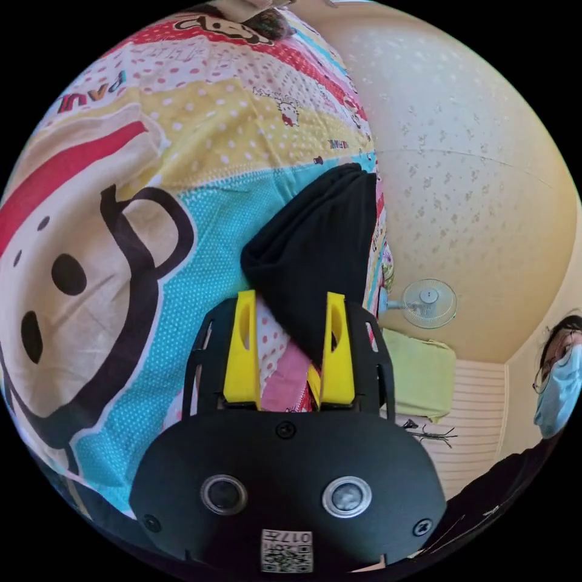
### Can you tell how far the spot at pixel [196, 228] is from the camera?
About 108 mm from the camera.

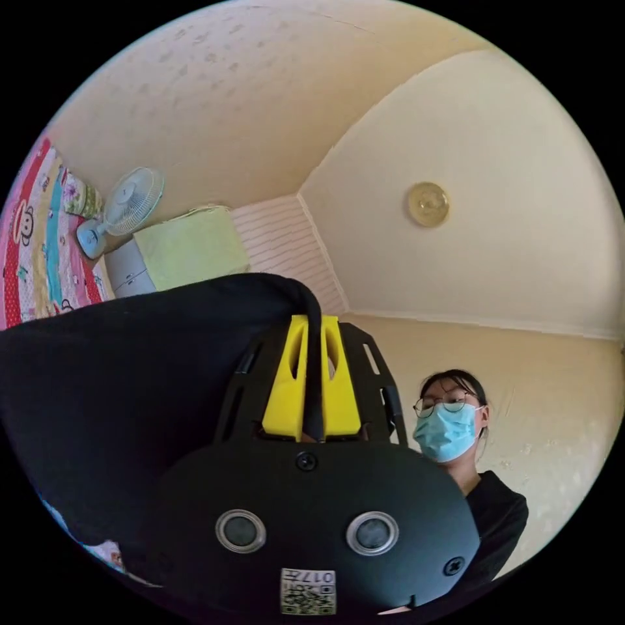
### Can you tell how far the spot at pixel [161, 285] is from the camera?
About 1530 mm from the camera.

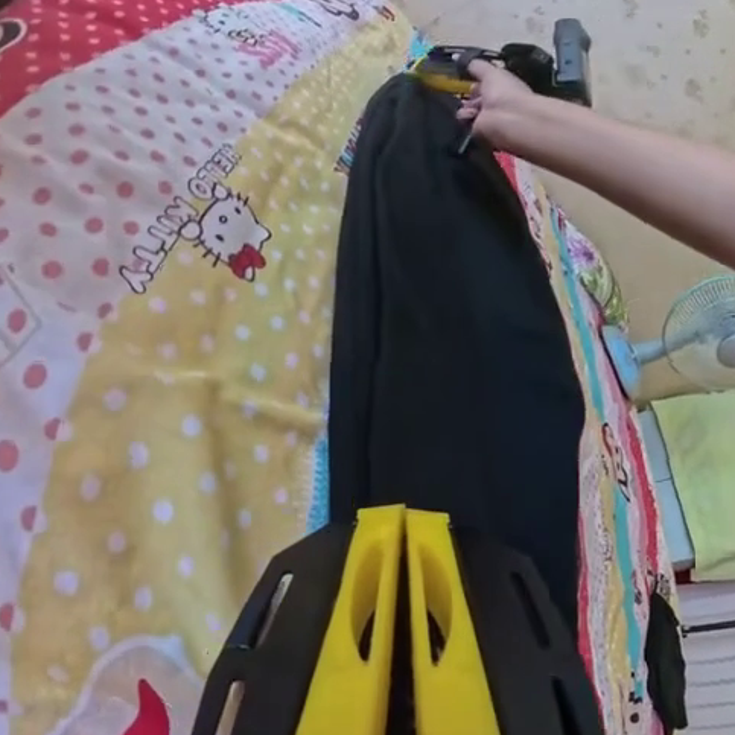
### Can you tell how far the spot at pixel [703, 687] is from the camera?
About 1349 mm from the camera.

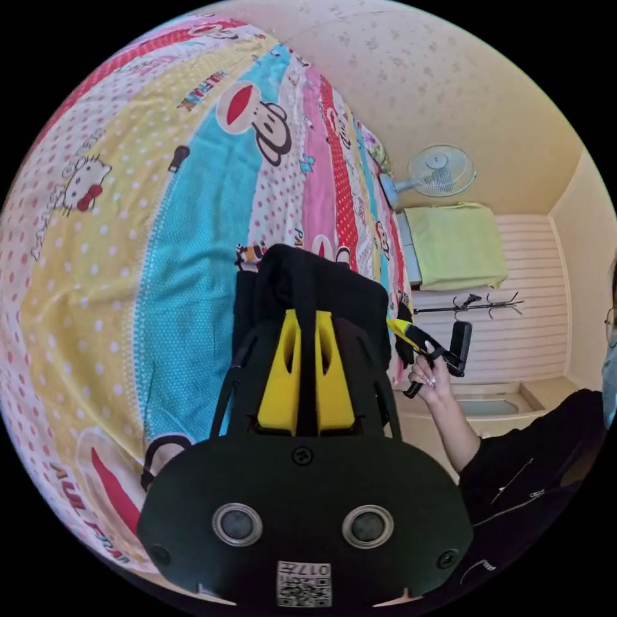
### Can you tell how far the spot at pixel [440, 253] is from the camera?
About 1606 mm from the camera.

